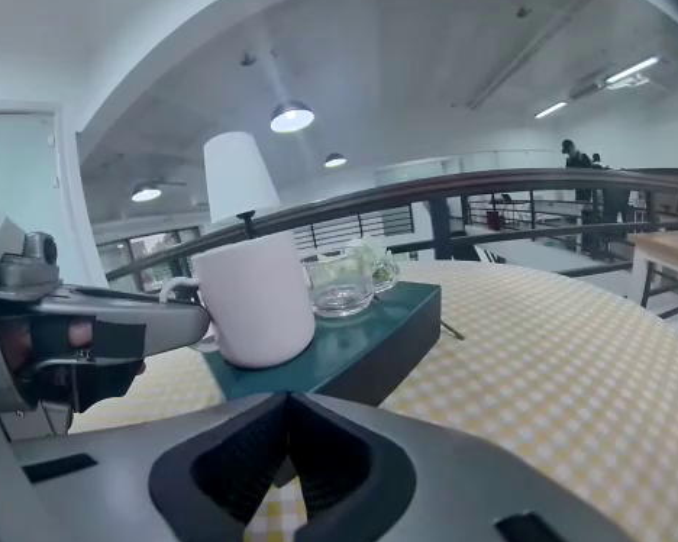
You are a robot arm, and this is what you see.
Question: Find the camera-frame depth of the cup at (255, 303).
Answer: I'd estimate 0.4 ft.

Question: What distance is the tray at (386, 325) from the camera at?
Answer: The camera is 0.6 ft from the tray at (386, 325).

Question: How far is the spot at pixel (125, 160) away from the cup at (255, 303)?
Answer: roughly 15.4 ft

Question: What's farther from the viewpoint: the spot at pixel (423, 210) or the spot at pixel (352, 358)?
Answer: The farther one is the spot at pixel (423, 210).

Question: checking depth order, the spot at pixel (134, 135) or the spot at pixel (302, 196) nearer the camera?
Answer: The spot at pixel (134, 135) is nearer the lens.

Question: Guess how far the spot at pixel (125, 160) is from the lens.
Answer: The depth is 8.1 ft.

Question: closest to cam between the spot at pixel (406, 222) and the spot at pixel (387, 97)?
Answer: Closer: the spot at pixel (387, 97)

